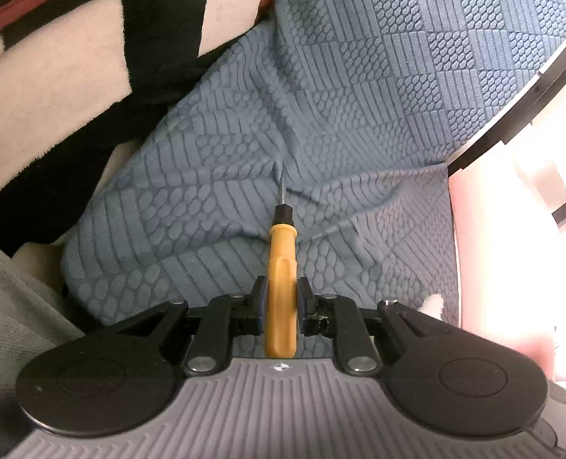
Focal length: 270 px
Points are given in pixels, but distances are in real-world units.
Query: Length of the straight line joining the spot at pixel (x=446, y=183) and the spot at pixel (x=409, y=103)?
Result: 0.140 m
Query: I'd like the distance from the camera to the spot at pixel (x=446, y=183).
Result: 0.373 m
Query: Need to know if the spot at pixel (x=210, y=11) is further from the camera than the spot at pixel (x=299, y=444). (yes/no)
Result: Yes
